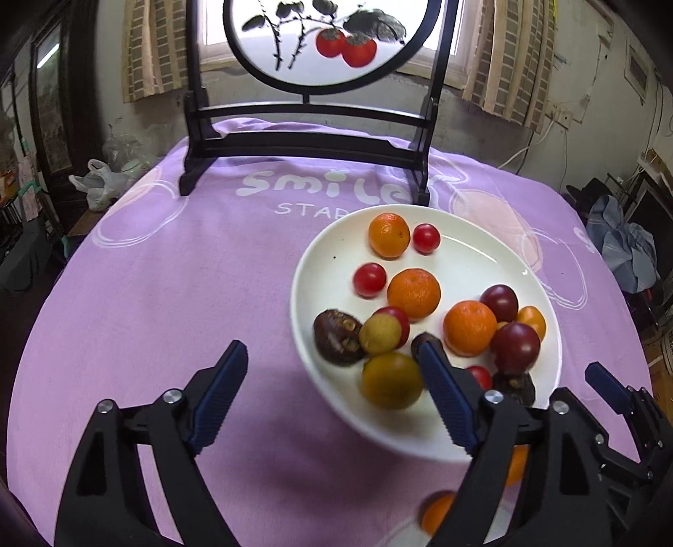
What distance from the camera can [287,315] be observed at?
0.211 meters

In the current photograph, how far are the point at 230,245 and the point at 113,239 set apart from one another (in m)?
0.174

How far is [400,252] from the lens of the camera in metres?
0.246

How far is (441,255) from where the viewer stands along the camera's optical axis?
26.5 centimetres

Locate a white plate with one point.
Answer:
(541, 403)

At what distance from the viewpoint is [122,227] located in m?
0.253

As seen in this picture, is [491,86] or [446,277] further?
[491,86]

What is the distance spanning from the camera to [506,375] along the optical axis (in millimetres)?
146

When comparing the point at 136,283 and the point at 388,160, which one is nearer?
the point at 136,283

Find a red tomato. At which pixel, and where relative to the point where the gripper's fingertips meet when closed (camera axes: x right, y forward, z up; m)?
(370, 280), offset (0.031, 0.080, 0.032)

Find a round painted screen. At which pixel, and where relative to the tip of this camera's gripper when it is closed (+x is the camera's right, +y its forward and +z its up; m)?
(311, 105), offset (-0.028, 0.162, 0.266)

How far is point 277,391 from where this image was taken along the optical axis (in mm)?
171

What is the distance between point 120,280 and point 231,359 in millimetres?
218

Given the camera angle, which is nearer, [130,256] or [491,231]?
[130,256]

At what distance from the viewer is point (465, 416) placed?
0.066 meters

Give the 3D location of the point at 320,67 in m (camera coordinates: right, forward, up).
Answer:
(-0.016, 0.247, 0.265)

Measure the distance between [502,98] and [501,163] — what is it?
0.411m

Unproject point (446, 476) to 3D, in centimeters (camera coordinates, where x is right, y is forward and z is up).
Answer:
(8.3, 13.2, -14.4)

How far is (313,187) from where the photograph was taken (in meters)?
0.328

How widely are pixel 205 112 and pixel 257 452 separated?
418 millimetres
